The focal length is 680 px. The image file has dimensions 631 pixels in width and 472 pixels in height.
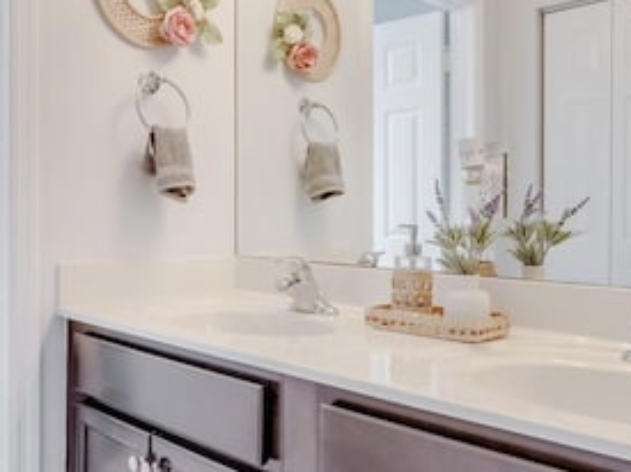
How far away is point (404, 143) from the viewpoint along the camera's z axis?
1.63 m

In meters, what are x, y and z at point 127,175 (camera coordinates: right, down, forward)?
(-0.48, -0.16, 1.69)

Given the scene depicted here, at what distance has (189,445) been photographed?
1.23 metres

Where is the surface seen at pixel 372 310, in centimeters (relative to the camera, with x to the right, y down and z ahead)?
(12, 15, 141)

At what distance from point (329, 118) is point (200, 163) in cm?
38

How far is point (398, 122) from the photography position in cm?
164

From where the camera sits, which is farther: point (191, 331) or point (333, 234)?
point (333, 234)

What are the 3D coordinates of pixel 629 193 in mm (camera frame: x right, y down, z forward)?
(576, -80, 1258)

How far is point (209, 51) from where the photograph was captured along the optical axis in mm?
1857

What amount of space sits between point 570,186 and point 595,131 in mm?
114

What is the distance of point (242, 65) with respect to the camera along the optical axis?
192 cm

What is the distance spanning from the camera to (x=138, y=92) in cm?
170

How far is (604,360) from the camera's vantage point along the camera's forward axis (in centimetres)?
110

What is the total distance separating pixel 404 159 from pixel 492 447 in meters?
0.91

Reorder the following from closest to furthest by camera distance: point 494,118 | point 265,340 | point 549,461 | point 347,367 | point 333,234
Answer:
1. point 549,461
2. point 347,367
3. point 265,340
4. point 494,118
5. point 333,234

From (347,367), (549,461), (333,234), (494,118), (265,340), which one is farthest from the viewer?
(333,234)

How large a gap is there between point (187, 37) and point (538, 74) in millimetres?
886

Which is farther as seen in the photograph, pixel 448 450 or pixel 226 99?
pixel 226 99

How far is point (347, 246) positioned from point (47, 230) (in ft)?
2.40

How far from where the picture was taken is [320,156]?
1821 mm

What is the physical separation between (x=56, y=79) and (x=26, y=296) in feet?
1.65

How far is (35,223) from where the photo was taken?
4.92ft

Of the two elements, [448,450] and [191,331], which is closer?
[448,450]
